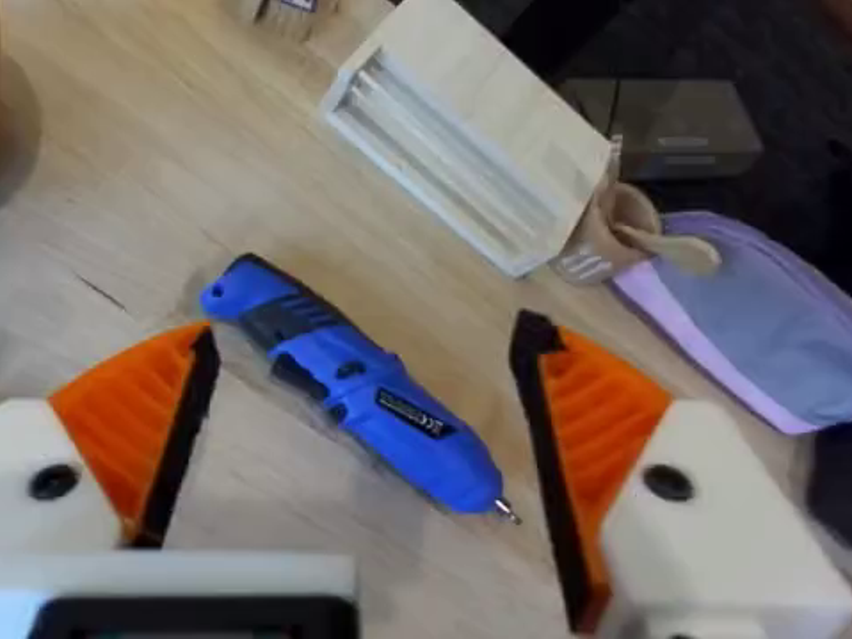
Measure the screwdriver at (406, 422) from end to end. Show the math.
True size ≈ 22.2 cm
Endpoints: (222, 275), (509, 505)
Size in the image = √((509 - 222)² + (505 - 275)²) = 368 px
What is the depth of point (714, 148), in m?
1.665
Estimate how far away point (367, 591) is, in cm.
36.2
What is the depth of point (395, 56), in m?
0.423
